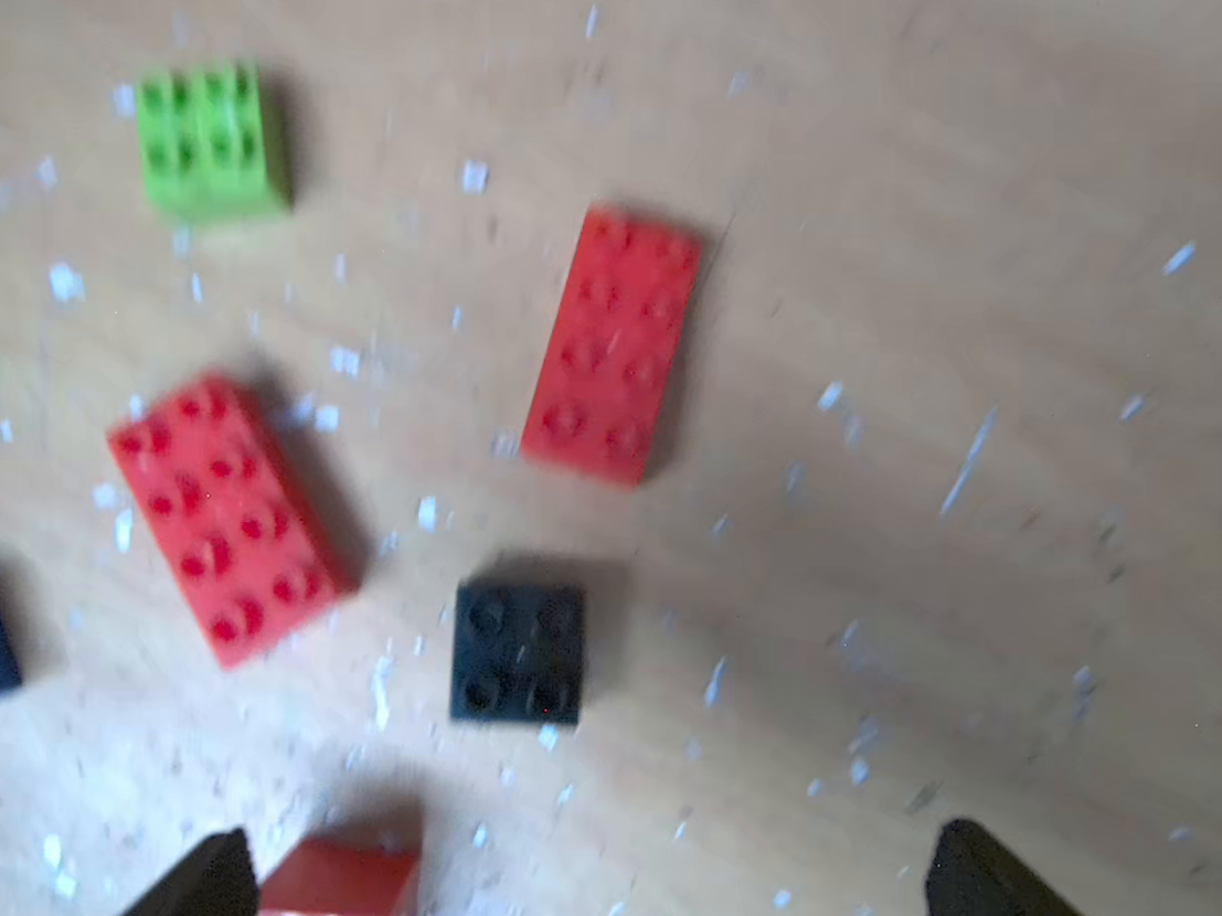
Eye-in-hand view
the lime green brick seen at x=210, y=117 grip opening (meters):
0.034
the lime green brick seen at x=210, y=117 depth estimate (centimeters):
19.1
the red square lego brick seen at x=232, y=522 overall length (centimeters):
6.1
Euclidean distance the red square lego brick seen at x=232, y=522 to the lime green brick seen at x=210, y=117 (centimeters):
9.7
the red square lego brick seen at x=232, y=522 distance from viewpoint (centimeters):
17.9
